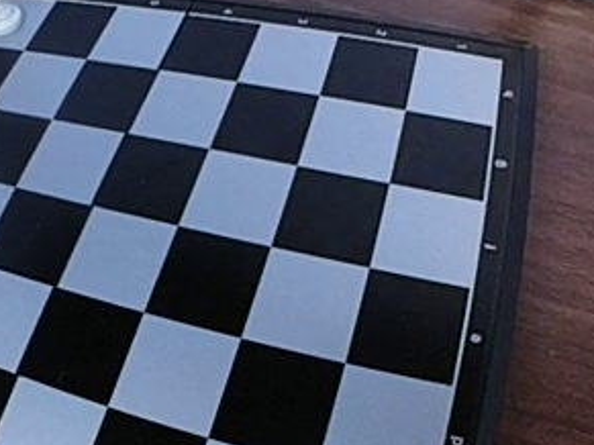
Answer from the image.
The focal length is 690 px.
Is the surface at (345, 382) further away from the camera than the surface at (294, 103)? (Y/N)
N

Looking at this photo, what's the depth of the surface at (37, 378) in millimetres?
approx. 200 mm

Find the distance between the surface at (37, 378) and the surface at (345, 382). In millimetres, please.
approx. 94 mm

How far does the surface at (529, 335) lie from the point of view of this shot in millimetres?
approx. 216 mm

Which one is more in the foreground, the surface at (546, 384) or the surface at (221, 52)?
the surface at (546, 384)

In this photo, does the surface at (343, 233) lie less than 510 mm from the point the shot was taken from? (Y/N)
Y

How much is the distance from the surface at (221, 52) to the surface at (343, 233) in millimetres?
approx. 93 mm

